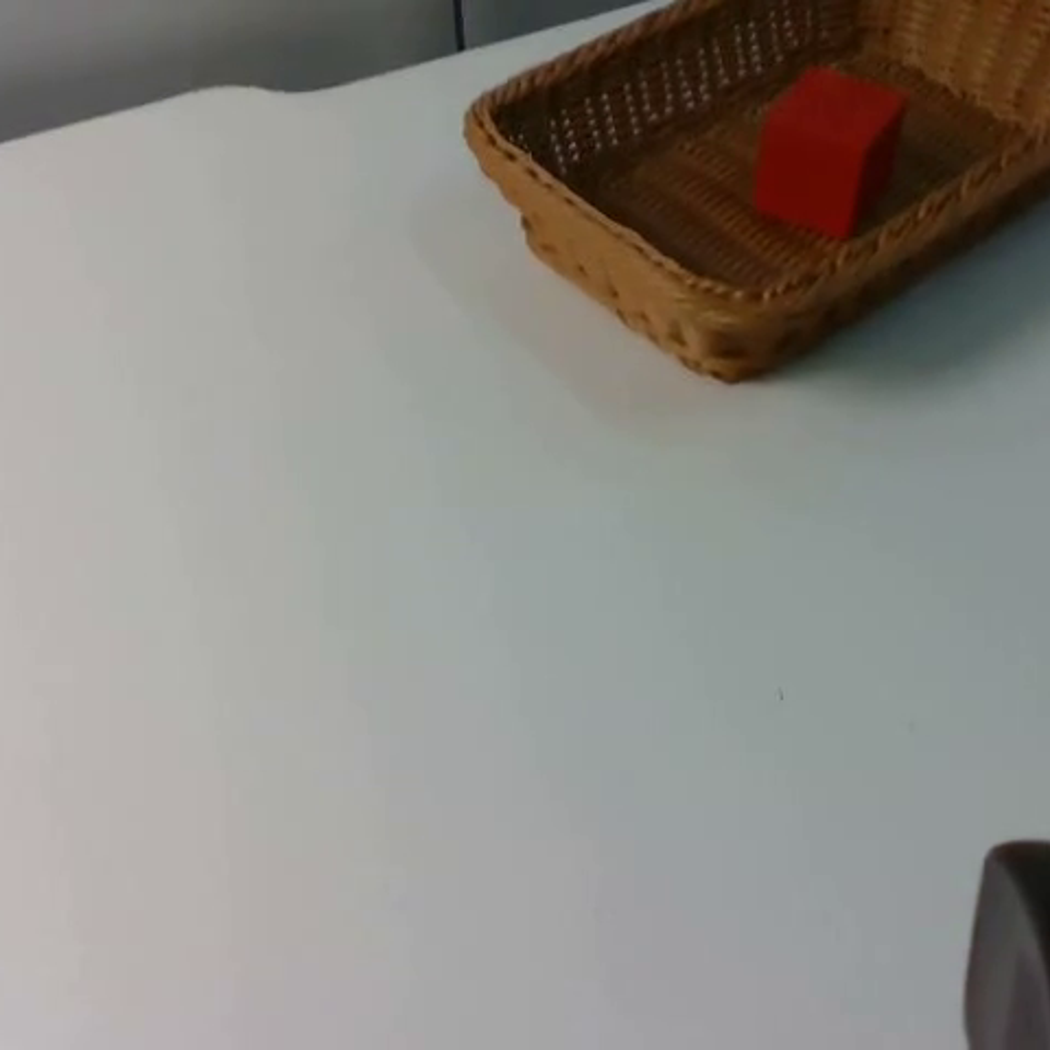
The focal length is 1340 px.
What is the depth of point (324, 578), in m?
0.520
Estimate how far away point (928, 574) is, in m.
0.512
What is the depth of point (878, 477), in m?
0.543
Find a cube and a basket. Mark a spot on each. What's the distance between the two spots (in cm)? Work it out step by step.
Cube: pixel (827, 152), depth ≈ 59.2 cm
Basket: pixel (652, 296), depth ≈ 54.4 cm
Gap in the image plane ≈ 10.7 cm
Depth gap = 59.2 - 54.4 = 4.8 cm
Total distance = √(gap in the image plane² + depth gap²) = √(10.7² + 4.8²) = 11.7 cm
